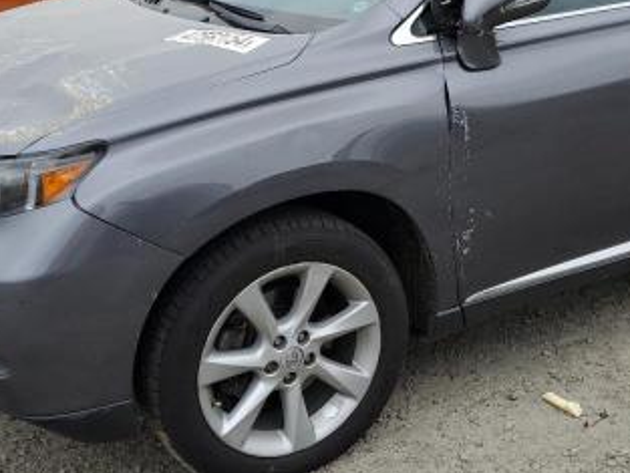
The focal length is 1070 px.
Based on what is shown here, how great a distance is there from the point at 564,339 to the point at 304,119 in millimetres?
1488

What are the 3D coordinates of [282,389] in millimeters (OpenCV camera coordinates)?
(-82, 400, 2862)

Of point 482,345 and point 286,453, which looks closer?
point 286,453

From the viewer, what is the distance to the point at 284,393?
287 centimetres

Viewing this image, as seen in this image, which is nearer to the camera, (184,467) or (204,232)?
(204,232)

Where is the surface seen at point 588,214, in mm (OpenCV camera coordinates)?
(839, -66, 3221)

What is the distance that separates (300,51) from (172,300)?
74 cm

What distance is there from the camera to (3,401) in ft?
8.61

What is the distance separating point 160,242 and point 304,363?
1.87 ft

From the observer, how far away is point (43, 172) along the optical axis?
2.52 meters

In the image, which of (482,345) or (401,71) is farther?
(482,345)

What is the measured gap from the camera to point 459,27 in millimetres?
2920

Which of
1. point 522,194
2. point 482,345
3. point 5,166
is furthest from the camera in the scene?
point 482,345

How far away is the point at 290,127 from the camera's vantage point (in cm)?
268

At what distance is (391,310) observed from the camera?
2938mm

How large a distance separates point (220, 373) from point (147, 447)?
0.58 m

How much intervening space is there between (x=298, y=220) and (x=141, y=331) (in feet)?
1.54

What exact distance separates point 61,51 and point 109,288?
0.93 metres

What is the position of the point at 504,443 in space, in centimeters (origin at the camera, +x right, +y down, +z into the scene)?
(55, 60, 310)

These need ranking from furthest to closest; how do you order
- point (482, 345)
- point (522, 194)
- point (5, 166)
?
point (482, 345), point (522, 194), point (5, 166)

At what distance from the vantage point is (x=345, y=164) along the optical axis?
8.98 ft

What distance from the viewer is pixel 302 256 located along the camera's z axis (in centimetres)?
274

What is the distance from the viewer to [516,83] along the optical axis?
2.99 m
